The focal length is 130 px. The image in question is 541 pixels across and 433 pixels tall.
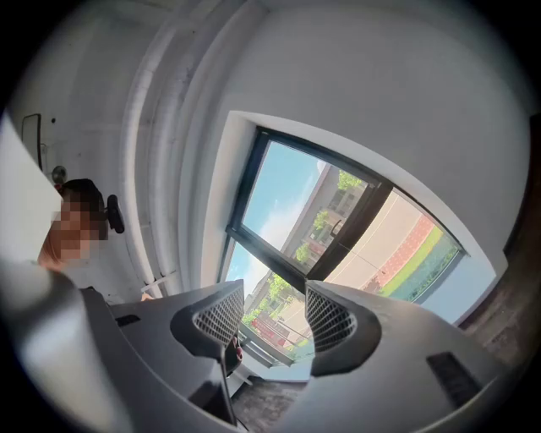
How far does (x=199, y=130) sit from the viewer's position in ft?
2.065

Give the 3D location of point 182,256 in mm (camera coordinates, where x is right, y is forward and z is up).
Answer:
(-910, 1092, -373)

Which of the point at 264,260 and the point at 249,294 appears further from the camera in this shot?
the point at 249,294

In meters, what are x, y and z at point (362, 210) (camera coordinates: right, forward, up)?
(0.489, 0.617, 0.051)

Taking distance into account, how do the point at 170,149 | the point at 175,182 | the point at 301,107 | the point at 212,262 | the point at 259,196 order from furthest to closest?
the point at 212,262 → the point at 259,196 → the point at 175,182 → the point at 170,149 → the point at 301,107

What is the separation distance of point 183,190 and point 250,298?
135.2cm

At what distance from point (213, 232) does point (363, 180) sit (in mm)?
1094

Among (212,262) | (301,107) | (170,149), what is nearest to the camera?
(301,107)

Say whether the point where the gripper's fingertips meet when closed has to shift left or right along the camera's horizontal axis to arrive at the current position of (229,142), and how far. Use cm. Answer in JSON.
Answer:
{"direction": "left", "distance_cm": 24.0}

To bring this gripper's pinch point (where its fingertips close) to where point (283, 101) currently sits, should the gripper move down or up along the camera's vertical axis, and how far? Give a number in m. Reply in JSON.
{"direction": "up", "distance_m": 0.536}

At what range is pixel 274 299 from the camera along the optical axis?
116.9 cm

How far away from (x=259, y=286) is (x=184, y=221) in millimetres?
942

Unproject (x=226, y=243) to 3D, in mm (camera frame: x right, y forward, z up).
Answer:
(-464, 1207, -235)

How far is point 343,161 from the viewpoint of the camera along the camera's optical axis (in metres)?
0.597

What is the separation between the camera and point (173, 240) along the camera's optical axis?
35.81 inches

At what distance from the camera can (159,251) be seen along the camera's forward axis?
2.634 ft

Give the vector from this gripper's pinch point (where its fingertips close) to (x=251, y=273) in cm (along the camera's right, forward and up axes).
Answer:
(-21.4, 112.9, -50.1)

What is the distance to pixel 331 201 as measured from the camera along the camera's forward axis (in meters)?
0.755

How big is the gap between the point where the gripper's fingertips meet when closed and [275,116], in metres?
0.593

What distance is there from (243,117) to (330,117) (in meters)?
0.486

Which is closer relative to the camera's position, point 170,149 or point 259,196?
point 170,149

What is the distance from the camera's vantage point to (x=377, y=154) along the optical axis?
1.071 feet

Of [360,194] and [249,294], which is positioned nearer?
[360,194]

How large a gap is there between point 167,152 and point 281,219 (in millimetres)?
850

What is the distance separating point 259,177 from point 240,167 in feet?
0.531

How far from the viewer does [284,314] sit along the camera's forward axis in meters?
1.158

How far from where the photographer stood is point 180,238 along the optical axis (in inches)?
38.29
